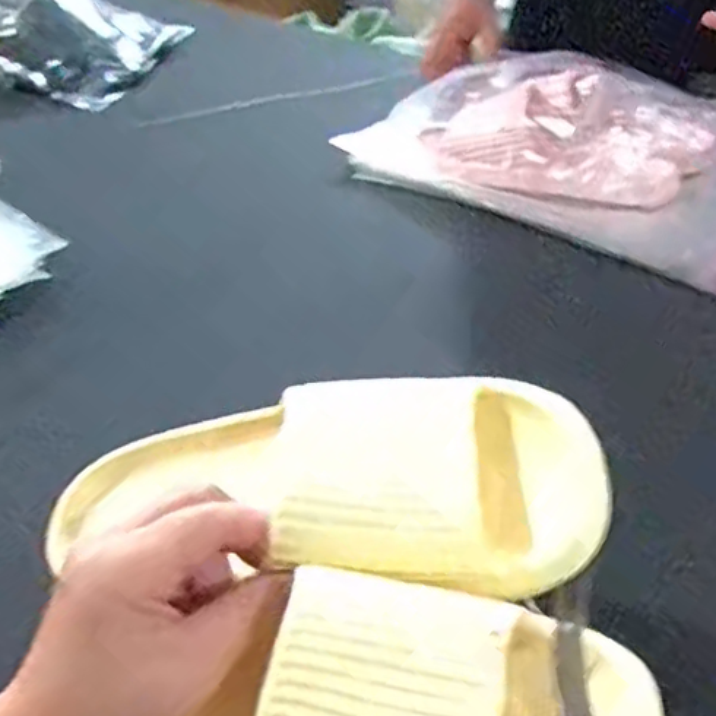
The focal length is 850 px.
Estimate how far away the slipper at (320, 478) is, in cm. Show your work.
Edge pixels: (75, 474), (613, 506)
Actual size across the view ≈ 23.3 cm
Apparent size = √((613 - 75)² + (506 - 474)²) = 539 px
Distance from the camera = focal length · actual size / apparent size = 850 · 23.3 / 539 = 36.7 cm
